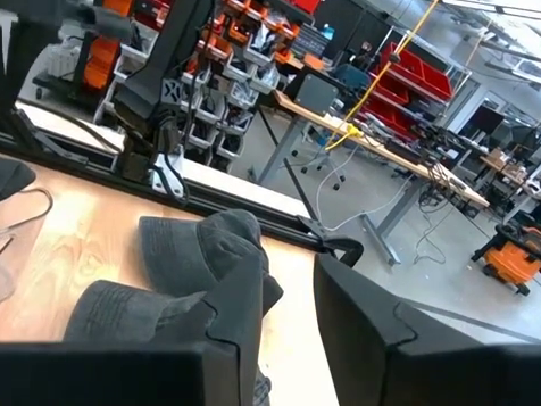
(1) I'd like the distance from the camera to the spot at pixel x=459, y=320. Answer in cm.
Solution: 272cm.
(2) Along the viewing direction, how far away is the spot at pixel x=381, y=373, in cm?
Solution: 6cm.
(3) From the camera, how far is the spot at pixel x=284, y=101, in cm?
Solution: 211cm.
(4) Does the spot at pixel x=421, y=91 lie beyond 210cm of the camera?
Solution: Yes.
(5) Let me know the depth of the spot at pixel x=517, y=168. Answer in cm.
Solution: 470cm.
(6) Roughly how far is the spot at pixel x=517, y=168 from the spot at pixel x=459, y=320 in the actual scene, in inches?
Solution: 114in.
